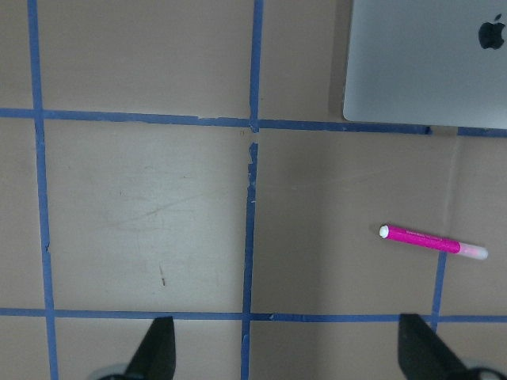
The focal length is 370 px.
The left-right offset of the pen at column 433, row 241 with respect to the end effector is 0.20 metres to the right.
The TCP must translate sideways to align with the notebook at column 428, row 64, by 0.18 metres to the right.
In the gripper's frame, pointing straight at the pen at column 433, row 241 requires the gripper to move down.
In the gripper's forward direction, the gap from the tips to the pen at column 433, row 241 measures 0.28 metres.
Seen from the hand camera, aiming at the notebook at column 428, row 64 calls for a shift up.
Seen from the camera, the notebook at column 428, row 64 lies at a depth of 0.40 metres.
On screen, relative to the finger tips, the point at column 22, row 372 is lower.
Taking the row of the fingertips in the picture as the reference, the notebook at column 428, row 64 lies above it.
